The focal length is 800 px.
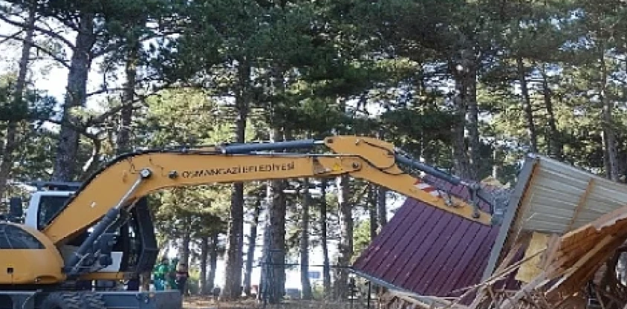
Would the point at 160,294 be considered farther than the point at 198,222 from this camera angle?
No

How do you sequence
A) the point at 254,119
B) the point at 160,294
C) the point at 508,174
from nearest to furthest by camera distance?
the point at 160,294
the point at 254,119
the point at 508,174

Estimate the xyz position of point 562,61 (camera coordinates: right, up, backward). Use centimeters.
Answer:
(712, 267, -2251)

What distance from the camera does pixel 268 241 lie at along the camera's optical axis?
25.3 m

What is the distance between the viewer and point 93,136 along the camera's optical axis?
23.1m

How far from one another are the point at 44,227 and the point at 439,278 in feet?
25.5

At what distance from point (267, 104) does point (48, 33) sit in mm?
6400

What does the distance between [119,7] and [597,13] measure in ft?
41.7

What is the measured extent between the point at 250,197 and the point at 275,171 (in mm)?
32664

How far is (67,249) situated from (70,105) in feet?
26.0

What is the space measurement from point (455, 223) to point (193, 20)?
8.85 m

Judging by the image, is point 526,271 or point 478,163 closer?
point 526,271

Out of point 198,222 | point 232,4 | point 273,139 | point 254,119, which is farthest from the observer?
point 198,222

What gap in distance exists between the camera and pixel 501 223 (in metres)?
12.3

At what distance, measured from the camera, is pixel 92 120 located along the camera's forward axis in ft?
74.3

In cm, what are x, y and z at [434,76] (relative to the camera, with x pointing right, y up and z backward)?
(429, 276, -2831)

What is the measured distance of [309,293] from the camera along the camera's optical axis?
3764 centimetres

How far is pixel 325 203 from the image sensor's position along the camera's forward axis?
41.3 metres

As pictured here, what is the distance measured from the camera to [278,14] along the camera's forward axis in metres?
22.0

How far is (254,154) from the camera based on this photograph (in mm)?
14430

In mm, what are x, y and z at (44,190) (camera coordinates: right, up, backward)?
(-5225, -709, -16081)

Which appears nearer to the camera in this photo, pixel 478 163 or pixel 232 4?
pixel 232 4

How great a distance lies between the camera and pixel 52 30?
2351 centimetres
